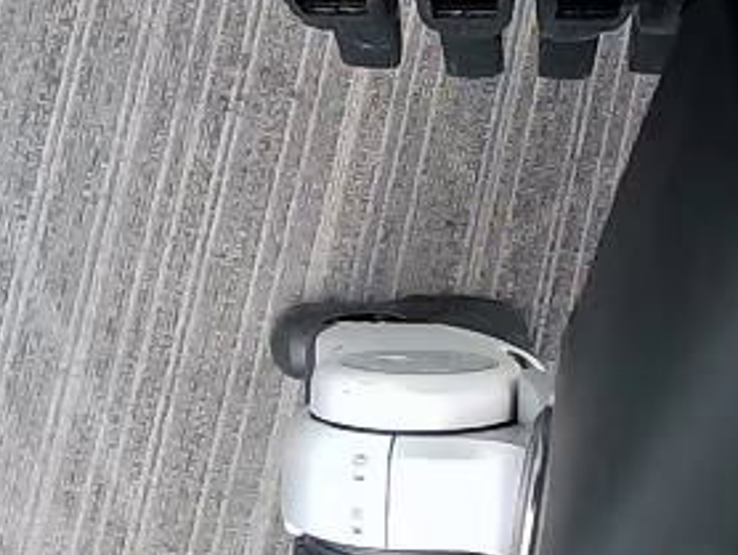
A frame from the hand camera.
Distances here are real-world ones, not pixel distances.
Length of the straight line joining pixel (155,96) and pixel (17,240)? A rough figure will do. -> Estimated: 14 cm.
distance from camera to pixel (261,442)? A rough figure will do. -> Depth: 63 cm.
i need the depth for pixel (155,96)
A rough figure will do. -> Its depth is about 61 cm.
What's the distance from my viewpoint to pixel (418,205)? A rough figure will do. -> Approximately 61 cm.
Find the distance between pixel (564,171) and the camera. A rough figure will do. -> Its depth is about 61 cm.
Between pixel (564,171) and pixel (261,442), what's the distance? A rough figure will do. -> About 31 cm, straight-line.
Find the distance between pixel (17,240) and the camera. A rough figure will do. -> Roughly 62 cm.
